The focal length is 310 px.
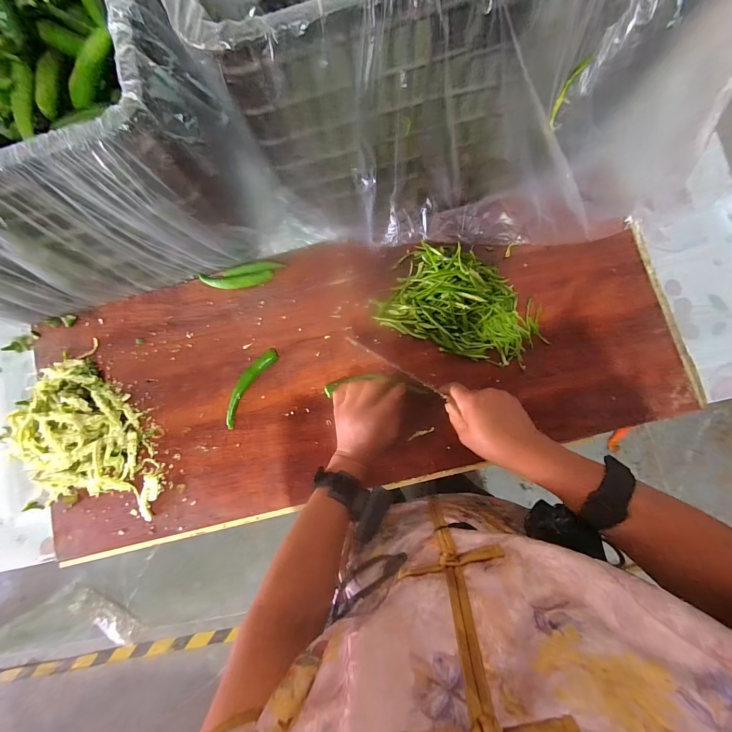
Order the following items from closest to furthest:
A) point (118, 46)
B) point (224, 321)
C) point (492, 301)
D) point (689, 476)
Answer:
point (118, 46) → point (492, 301) → point (224, 321) → point (689, 476)

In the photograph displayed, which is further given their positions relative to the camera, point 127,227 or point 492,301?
point 492,301

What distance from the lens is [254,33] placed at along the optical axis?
0.235 m

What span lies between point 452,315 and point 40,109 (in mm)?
514

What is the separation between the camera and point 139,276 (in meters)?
0.472

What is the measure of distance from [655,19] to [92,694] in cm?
204.7

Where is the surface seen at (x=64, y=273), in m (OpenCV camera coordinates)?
(-0.390, -0.119, 0.401)

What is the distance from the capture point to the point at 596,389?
1.482ft

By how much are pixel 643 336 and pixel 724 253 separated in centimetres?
18.5

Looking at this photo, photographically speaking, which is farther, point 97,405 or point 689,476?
point 689,476

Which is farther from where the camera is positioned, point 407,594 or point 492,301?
point 492,301

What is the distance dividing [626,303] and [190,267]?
65.6 cm

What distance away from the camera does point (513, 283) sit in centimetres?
47.6

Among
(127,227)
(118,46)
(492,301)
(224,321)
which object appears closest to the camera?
(118,46)

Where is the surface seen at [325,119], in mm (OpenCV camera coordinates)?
(-44, -263, 331)

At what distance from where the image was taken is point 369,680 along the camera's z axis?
0.576 ft

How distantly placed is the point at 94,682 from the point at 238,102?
1.794 meters

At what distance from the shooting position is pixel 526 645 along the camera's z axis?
0.190 metres

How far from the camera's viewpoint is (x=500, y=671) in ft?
0.593

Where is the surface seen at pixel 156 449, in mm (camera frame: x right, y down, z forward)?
(-329, 131, 487)

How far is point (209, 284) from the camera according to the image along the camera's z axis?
50.1 cm

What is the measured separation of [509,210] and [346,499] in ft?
1.487

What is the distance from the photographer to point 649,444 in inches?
42.42
